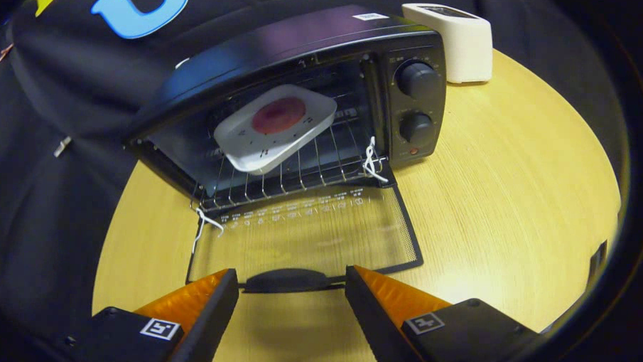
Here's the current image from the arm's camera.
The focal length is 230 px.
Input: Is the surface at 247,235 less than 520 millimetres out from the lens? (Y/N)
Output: Y.
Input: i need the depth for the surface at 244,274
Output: 258 millimetres.
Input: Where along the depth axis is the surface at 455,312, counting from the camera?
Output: 69 millimetres.
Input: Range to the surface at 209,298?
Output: 99 millimetres.
